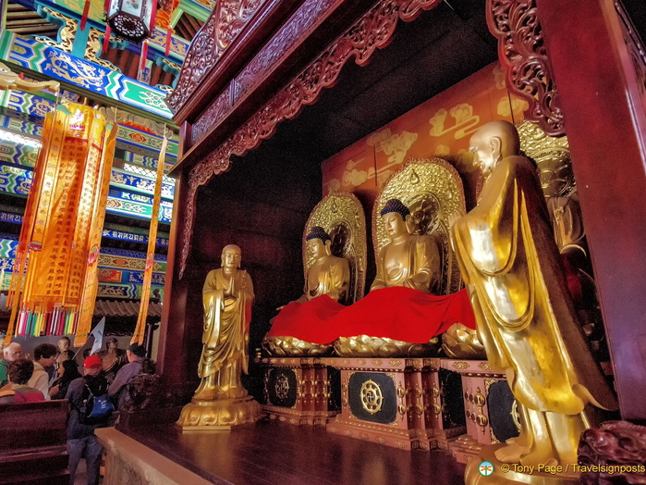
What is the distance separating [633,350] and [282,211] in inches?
145

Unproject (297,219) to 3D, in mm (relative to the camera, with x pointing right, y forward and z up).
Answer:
(-286, 4537, 252)

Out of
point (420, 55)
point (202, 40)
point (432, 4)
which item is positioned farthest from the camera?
point (202, 40)

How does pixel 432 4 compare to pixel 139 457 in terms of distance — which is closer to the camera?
pixel 432 4

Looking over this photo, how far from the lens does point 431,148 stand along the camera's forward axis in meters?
3.58

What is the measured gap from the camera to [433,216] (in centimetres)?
342

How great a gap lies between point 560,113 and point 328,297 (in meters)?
2.21

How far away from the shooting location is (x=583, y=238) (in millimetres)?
1938

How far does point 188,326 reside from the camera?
147 inches

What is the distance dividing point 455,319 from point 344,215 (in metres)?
2.14

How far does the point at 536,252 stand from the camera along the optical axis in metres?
1.36

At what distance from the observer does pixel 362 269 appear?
3800mm

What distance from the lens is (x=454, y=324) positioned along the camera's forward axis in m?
2.07

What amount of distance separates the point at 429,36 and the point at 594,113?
1.90m

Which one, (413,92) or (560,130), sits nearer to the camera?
(560,130)

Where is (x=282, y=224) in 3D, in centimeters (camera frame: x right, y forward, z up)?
(-44, 443, 20)

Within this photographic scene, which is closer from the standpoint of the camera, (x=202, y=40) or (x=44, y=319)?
(x=202, y=40)

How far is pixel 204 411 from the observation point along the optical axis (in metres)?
2.96

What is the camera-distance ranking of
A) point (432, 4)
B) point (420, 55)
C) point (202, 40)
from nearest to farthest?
1. point (432, 4)
2. point (420, 55)
3. point (202, 40)

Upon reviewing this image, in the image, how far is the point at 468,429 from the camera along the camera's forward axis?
2007mm

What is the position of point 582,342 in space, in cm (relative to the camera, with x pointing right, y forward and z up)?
(84, 129, -32)

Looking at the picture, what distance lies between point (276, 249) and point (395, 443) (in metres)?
2.52

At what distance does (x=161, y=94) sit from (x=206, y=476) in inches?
263
